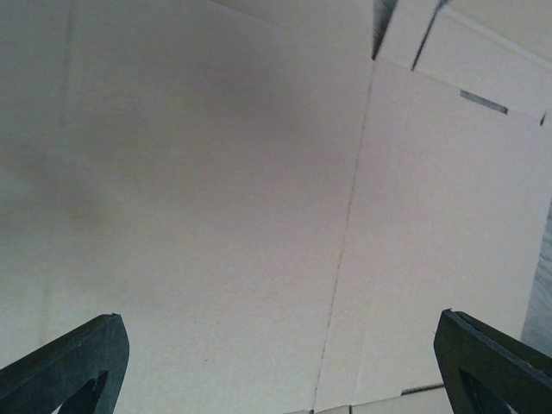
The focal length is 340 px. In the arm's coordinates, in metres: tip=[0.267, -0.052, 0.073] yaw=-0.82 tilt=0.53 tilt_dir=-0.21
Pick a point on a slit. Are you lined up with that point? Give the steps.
Slit: at (464, 94)
Where the gripper would land: (218, 267)
Gap right in the picture ≈ 0.159 m
Gap up in the picture ≈ 0.088 m
Picture right, in the arm's axes = (cos(yaw), sin(yaw)) = (cos(-0.82), sin(-0.82)) = (0.682, -0.731)
Picture up, in the arm's axes = (-sin(yaw), cos(yaw)) = (0.731, 0.682)
Move = gap right * picture right + gap up * picture up = 0.159 * (0.682, -0.731) + 0.088 * (0.731, 0.682) = (0.173, -0.056) m
Goal = tip + move = (0.267, -0.052) + (0.173, -0.056) = (0.440, -0.108) m
Distance to move = sqrt(0.173^2 + (-0.056)^2) = 0.182 m
Lined up (within 0.02 m)? 0.182 >= 0.02, so no
